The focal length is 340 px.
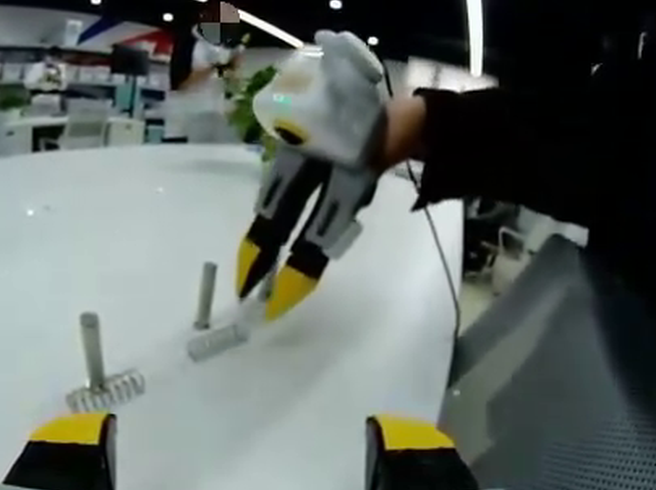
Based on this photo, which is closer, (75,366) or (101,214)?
(75,366)

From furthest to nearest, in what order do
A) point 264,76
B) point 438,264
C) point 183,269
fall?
point 264,76, point 438,264, point 183,269

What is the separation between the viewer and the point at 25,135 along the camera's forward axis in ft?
5.982

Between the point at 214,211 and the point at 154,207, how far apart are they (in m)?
0.110

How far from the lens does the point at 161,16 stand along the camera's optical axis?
3.894 meters

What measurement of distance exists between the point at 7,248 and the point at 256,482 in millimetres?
387

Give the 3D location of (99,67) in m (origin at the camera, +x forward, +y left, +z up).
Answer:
(3.403, 2.893, 2.494)

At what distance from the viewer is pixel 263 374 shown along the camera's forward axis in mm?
244

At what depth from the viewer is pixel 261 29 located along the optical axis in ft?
15.083

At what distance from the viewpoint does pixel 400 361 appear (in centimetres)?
30.8

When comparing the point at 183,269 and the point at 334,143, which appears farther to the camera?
the point at 183,269

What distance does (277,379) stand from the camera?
24.4 cm

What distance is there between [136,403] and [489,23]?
452.3 centimetres

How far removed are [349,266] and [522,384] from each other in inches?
12.30

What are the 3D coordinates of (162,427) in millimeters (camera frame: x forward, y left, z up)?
(168, 95, -112)

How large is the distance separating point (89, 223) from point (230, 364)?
333 mm

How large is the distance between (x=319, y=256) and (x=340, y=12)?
4.900 meters

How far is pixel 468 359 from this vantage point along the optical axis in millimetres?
326

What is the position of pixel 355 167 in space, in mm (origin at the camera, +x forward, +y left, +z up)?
(225, -19, 51)

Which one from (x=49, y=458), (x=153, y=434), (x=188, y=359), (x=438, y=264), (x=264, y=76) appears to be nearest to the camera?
(x=49, y=458)

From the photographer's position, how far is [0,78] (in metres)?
2.371

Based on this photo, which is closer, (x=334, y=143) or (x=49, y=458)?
(x=49, y=458)

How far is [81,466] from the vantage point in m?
0.051
